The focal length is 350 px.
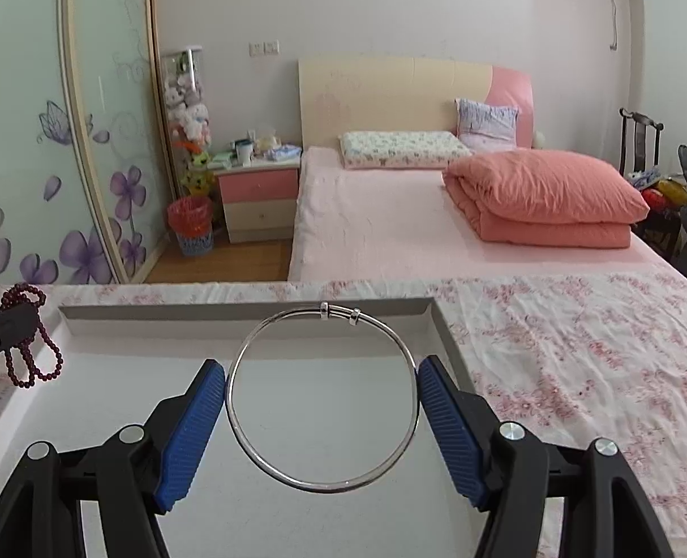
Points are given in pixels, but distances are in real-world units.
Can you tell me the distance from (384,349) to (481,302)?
0.367ft

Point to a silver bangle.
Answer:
(323, 399)

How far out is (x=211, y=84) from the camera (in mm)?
1773

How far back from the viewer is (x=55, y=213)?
99.2cm

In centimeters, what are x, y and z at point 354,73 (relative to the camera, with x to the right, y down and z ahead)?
(7.8, -117.5, 176.1)

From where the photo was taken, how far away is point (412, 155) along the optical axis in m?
1.597

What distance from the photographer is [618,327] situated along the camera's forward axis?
25.9 centimetres

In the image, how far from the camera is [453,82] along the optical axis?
1.798m

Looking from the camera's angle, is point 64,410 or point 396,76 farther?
point 396,76

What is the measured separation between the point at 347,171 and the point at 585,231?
3.557ft

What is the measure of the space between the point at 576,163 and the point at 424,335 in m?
1.160

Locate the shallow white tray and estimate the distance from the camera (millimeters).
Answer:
(142, 320), 250 millimeters

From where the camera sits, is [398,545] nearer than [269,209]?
Yes

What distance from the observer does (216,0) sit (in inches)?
58.36

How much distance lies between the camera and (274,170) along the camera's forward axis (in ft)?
5.748

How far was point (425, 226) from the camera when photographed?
112.8 centimetres

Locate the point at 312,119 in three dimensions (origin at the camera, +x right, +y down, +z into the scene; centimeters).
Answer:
(-17.4, -93.0, 188.0)

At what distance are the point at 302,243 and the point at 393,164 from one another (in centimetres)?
79.6
